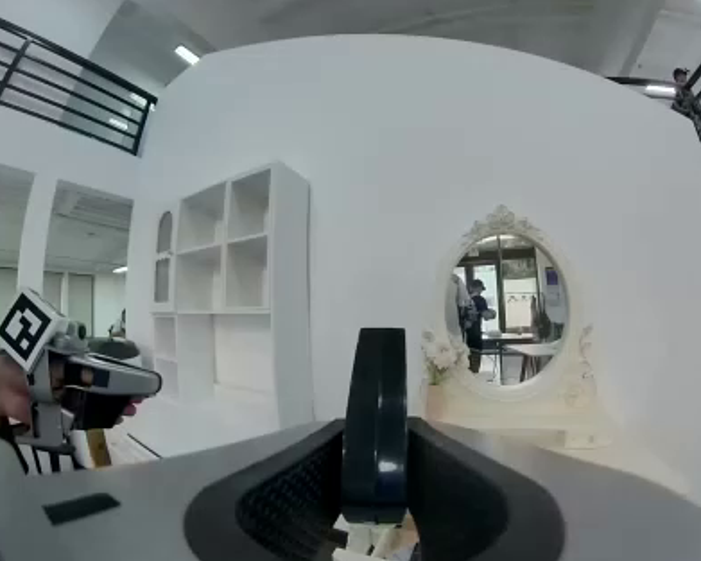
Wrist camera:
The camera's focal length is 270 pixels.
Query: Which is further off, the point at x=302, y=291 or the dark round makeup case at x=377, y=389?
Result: point at x=302, y=291
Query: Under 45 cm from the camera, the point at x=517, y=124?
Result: no
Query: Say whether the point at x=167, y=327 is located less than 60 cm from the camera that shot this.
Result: no
